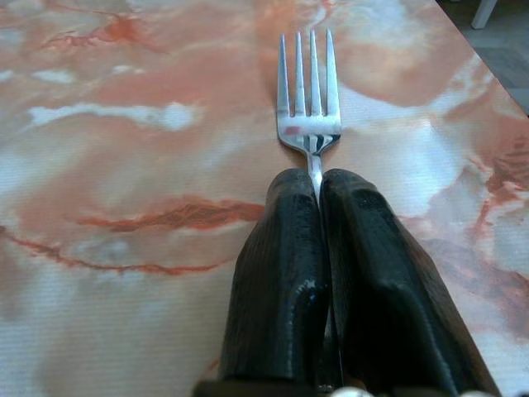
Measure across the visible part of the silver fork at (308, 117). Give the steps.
Actual span ≈ 2.2 cm
Edges: (277, 120), (339, 115)
Apparent span = √((339 - 277)² + (120 - 115)²) = 62 px
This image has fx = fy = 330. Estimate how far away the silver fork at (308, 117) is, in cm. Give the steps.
Distance = focal length × actual span / apparent span = 330 × 2.2 / 62 = 11.7 cm
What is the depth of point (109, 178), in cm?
11.7
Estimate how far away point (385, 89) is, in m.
0.14
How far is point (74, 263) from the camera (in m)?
0.10
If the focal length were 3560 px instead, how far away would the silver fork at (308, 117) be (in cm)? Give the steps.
Distance = focal length × actual span / apparent span = 3560 × 2.2 / 62 = 126.3 cm
